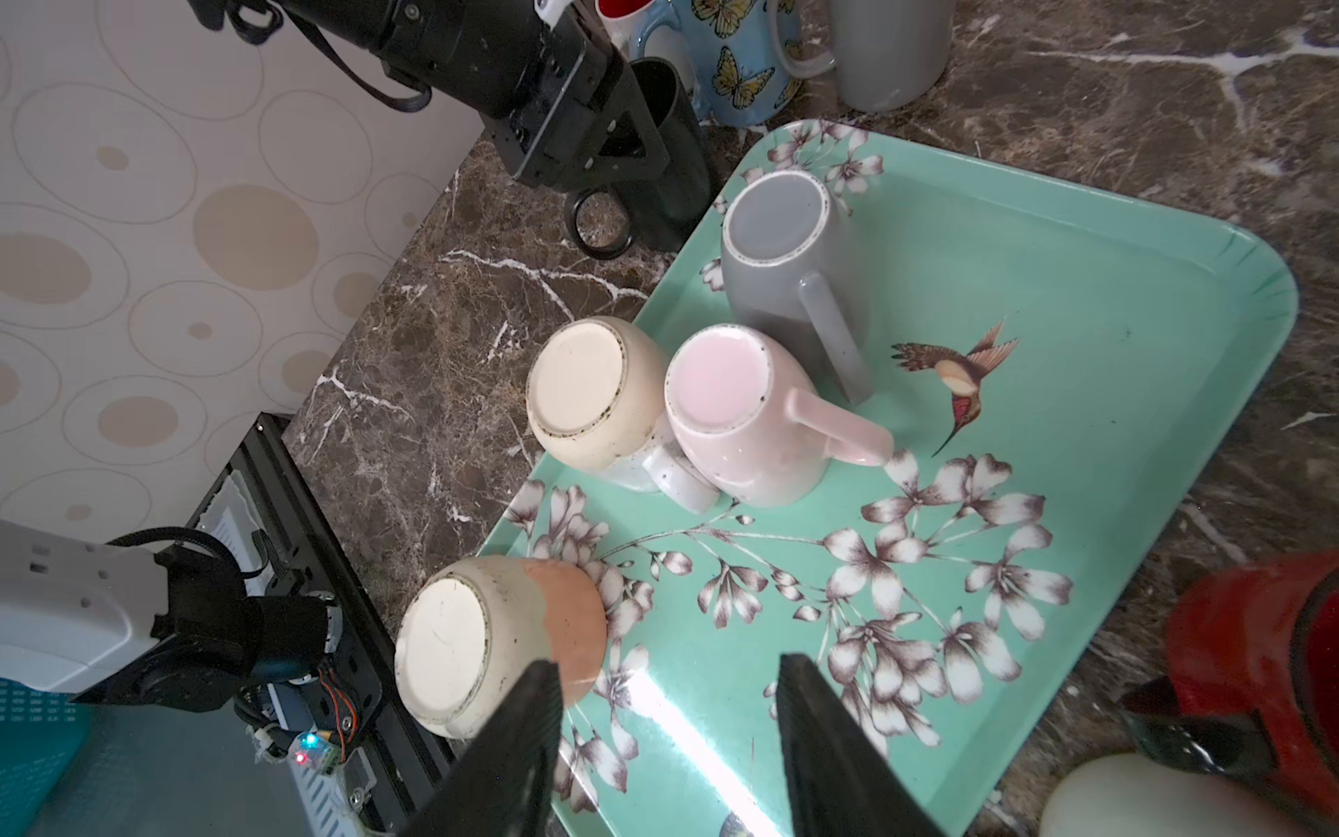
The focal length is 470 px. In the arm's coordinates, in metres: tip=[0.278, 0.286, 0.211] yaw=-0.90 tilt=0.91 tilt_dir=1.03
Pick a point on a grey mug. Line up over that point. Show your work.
Grey mug: pixel (890, 36)
Where the gripper would land: (810, 640)
Error right in the image ≈ 0.089 m
Error up in the image ≈ 0.331 m
Image right, in the arm's axes = (cos(yaw), sin(yaw)) = (cos(-0.90), sin(-0.90)) = (0.622, -0.783)
Image up, in the arm's axes = (-sin(yaw), cos(yaw)) = (0.783, 0.622)
Move = error right * image right + error up * image up = 0.089 * (0.622, -0.783) + 0.331 * (0.783, 0.622) = (0.315, 0.136) m
Target = tip + move = (0.278, 0.286) + (0.315, 0.136) = (0.593, 0.422) m
Distance to move = sqrt(0.315^2 + 0.136^2) = 0.343 m
Already lined up (within 0.02 m)? 0.343 >= 0.02, so no
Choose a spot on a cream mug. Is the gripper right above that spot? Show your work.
Cream mug: pixel (597, 373)
Where the gripper would land: (810, 640)
Error right in the image ≈ -0.088 m
Error up in the image ≈ 0.126 m
Image right, in the arm's axes = (cos(yaw), sin(yaw)) = (cos(-0.90), sin(-0.90)) = (0.622, -0.783)
Image up, in the arm's axes = (-sin(yaw), cos(yaw)) = (0.783, 0.622)
Move = error right * image right + error up * image up = -0.088 * (0.622, -0.783) + 0.126 * (0.783, 0.622) = (0.044, 0.147) m
Target = tip + move = (0.278, 0.286) + (0.044, 0.147) = (0.322, 0.433) m
Distance to move = sqrt(0.044^2 + 0.147^2) = 0.153 m
Lined up (within 0.02 m)? 0.153 >= 0.02, so no
